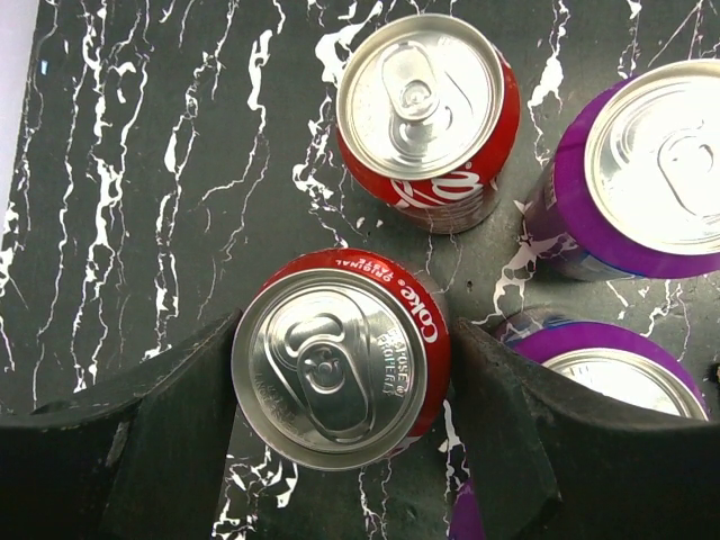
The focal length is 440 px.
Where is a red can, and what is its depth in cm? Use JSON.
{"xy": [429, 96], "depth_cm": 13.9}
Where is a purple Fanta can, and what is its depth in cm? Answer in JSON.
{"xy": [623, 203], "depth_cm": 12.2}
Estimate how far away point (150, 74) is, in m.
0.31
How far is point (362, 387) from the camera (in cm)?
11.6
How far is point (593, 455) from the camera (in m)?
0.06
